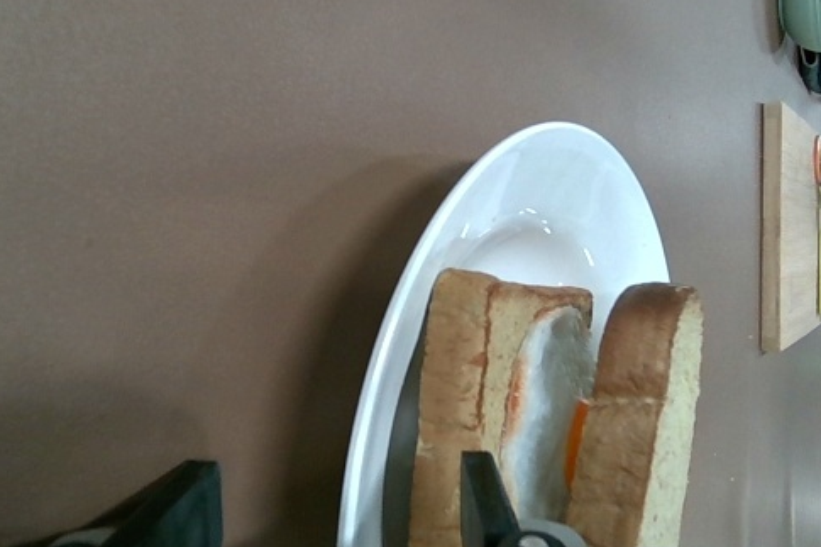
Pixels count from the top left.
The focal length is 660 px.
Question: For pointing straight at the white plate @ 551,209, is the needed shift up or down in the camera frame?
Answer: Up.

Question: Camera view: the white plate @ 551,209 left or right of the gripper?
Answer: Right.

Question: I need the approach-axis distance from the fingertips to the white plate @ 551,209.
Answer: ~7.6 centimeters.

